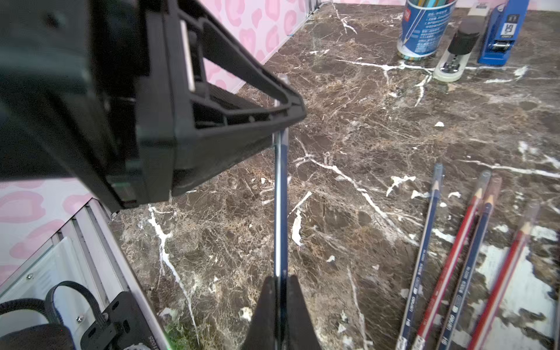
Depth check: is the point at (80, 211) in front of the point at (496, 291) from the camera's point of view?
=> Nope.
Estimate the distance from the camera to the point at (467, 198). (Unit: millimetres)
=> 223 millimetres.
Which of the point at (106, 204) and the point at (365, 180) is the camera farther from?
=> The point at (365, 180).
